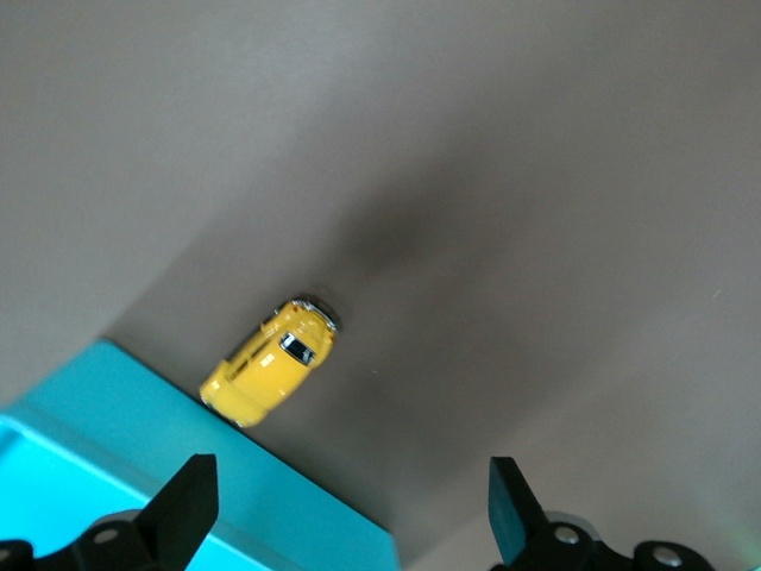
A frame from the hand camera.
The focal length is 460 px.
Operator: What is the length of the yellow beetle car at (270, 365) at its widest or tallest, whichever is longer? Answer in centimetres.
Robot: Maybe 10.4 centimetres.
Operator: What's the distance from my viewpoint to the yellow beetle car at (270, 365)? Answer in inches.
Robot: 12.0 inches from the camera.
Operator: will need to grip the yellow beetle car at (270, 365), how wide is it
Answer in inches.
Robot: roughly 1.9 inches
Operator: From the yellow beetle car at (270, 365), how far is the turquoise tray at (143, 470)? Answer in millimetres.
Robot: About 93 millimetres apart.
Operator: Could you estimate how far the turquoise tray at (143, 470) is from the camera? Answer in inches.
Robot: The turquoise tray at (143, 470) sits about 10.3 inches away.
